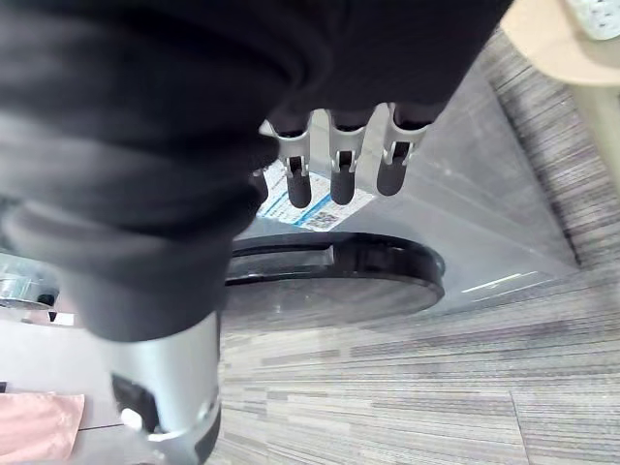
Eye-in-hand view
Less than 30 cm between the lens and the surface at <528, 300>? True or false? False.
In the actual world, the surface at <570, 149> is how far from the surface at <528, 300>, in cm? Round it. ~25 cm.
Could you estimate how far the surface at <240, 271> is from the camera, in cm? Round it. ~31 cm.
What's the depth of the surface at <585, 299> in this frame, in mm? ~447 mm.
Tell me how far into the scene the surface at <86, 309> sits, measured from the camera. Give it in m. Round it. ~0.06 m.
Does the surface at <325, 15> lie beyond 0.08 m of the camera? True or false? False.
